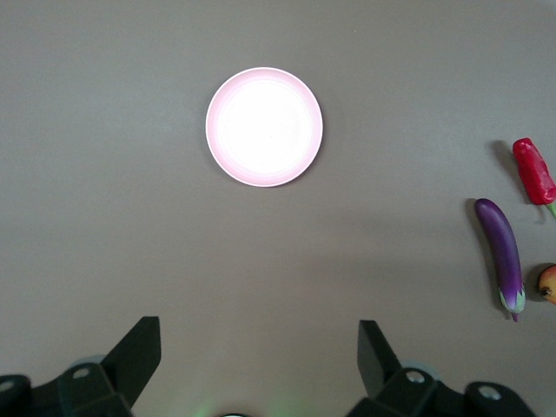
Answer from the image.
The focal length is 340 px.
camera depth of the pink plate located at x=263, y=128: 58.4 cm
distance from camera to the point at x=231, y=187: 60.6 cm
the point at x=343, y=158 z distance from camera: 59.8 cm
the pink plate located at x=263, y=128–the point at x=298, y=214 distance: 16.4 cm
the point at x=433, y=89 depth: 58.1 cm
camera-to-point at x=199, y=382 distance: 66.4 cm
